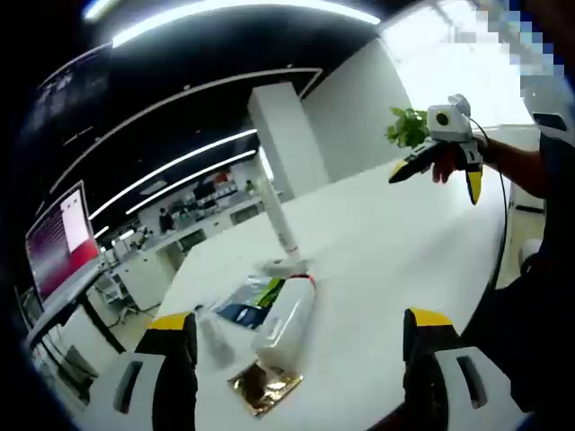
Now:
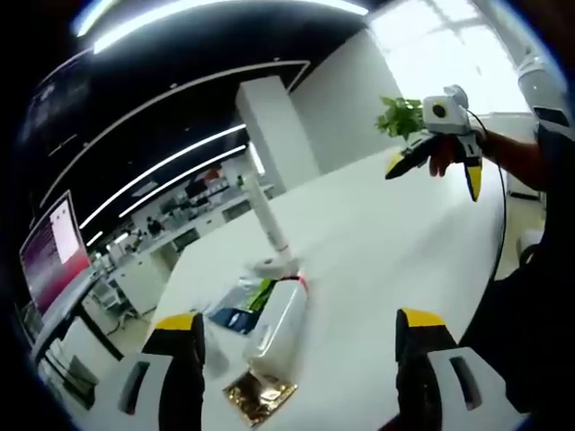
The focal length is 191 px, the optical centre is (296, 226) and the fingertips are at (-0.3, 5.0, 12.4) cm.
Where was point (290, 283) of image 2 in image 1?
[300, 281]
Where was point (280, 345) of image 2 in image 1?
[289, 338]
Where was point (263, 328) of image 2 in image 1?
[273, 320]
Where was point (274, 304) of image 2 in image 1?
[283, 301]
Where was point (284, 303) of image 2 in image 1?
[294, 299]
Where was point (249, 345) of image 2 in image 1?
[257, 337]
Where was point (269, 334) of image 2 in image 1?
[278, 326]
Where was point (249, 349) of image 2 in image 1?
[257, 341]
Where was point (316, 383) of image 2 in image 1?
[322, 376]
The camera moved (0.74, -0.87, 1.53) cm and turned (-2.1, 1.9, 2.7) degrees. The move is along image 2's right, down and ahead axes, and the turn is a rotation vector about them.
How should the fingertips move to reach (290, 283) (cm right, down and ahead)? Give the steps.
In image 1: (300, 281)
Lens distortion: small
Without the rotation = (300, 281) rotated by (2.1, -1.9, -2.7) degrees = (296, 273)
Parallax in y = 273 - 283 = -10 px
Pixels from centre = 273 - 226 = 47 px
Depth = (focal length * move down - pixels from centre * move ahead) / parallax = (191 * (-0.87) - 47 * 1.53) / (-10) = (-166.17 - 71.91) / (-10) = -238.08 / (-10) = 23.8 cm
Right of the camera ~ -0.8 cm
Down from the camera ~ 7.3 cm
From the fingertips = (right, down, depth) - fingertips = (-0.8, 7.3, 23.8) - (-0.3, 5.0, 12.4) = (-0.5, 2.3, 11.4) cm
If I closed now, would that point be between the fingertips? no
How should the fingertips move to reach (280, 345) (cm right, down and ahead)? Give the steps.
In image 1: (289, 338)
Lens distortion: too large to triangulate
Estimated depth ~ 16.4 cm
Right of the camera ~ -1.6 cm
Down from the camera ~ 11.8 cm
From the fingertips = (right, down, depth) - fingertips = (-1.6, 11.8, 16.4) - (-0.3, 5.0, 12.4) = (-1.3, 6.8, 4.0) cm
If I closed now, would that point be between the fingertips? no
